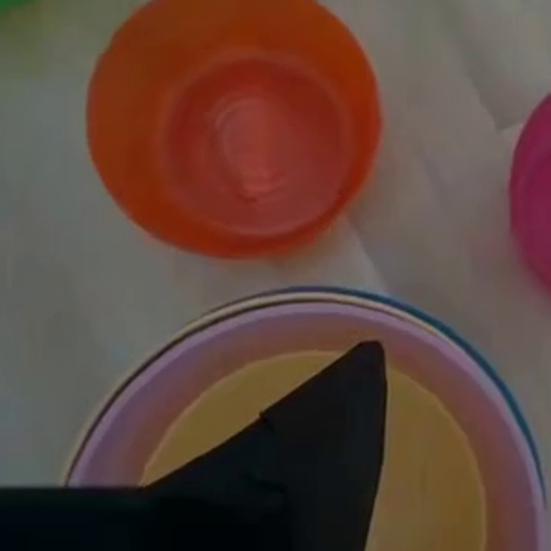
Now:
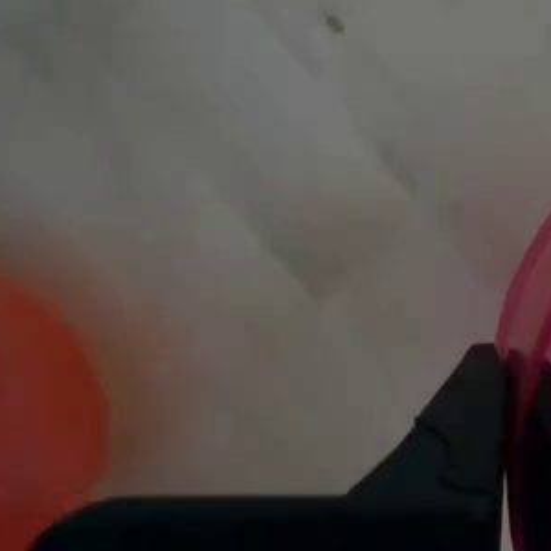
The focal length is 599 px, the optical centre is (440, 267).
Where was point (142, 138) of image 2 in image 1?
[411, 16]
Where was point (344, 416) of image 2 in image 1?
[490, 205]
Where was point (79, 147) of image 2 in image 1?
[374, 13]
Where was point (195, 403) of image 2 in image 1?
[402, 174]
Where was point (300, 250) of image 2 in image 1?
[485, 99]
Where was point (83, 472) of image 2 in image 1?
[325, 198]
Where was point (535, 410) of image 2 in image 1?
on the gripper
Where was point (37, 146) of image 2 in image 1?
[351, 6]
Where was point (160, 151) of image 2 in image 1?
[419, 26]
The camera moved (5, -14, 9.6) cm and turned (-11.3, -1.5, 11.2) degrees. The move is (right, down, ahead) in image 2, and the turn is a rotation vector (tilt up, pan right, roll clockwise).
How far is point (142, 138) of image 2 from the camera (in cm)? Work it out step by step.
Match in image 1: (411, 16)
Lens distortion: small
Without the rotation = (411, 16) rotated by (11.3, 1.5, -11.2) degrees = (359, -125)
Parallax in y = -125 - 138 = -263 px
Pixels from centre = -125 - 267 = -392 px
Depth = (focal length * move down - pixels from centre * move ahead) / parallax = (599 * (-14) - (-392) * 9.6) / (-263) = (-8386 - (-3763.2)) / (-263) = -4622.8 / (-263) = 17.6 cm
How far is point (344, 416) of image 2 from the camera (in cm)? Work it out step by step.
Match in image 1: (490, 205)
Lens distortion: small
Without the rotation = (490, 205) rotated by (11.3, 1.5, -11.2) degrees = (483, 71)
Parallax in y = 71 - 416 = -345 px
Pixels from centre = 71 - 267 = -196 px
Depth = (focal length * move down - pixels from centre * move ahead) / parallax = (599 * (-14) - (-196) * 9.6) / (-345) = (-8386 - (-1881.6)) / (-345) = -6504.4 / (-345) = 18.9 cm
